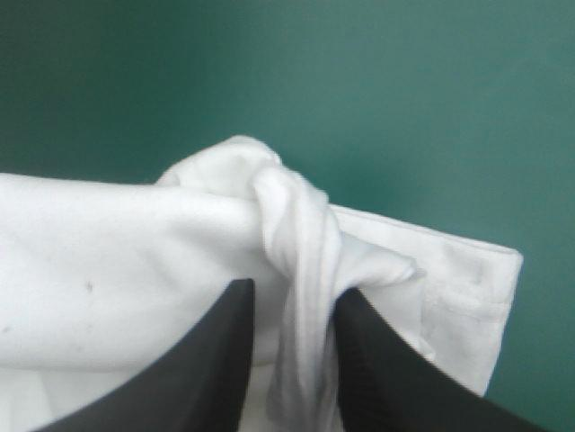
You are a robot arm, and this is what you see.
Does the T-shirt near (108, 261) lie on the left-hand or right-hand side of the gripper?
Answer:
Measured against the claw, the T-shirt near (108, 261) lies left.
